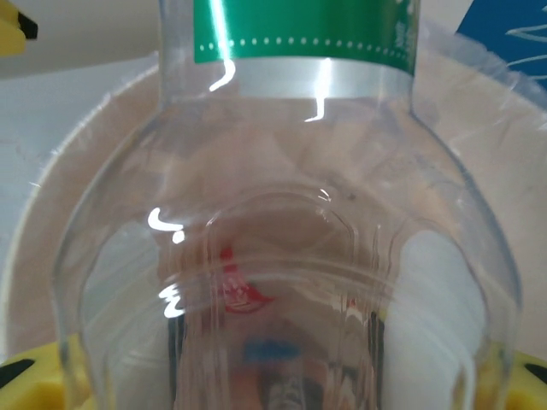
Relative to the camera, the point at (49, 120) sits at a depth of 541 mm.
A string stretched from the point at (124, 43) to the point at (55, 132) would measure 256 mm.
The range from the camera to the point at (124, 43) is 667 mm.
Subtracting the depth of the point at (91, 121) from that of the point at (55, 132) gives 361 mm.
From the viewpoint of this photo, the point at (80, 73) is 606 mm away.
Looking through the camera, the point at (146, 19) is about 646 mm away.
